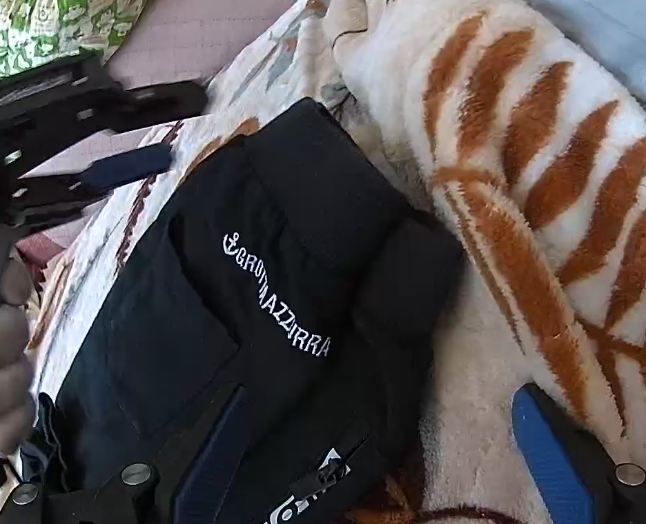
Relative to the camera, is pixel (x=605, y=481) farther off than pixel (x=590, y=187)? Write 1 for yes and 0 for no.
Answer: 0
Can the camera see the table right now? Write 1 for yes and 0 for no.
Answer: 0
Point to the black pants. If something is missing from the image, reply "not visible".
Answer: (x=266, y=323)
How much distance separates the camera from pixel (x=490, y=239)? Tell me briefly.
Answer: The distance between the lens and pixel (x=490, y=239) is 9 cm.
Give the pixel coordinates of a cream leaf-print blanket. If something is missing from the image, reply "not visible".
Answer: (x=563, y=227)
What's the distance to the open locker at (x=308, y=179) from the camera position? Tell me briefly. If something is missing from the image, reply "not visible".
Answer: not visible
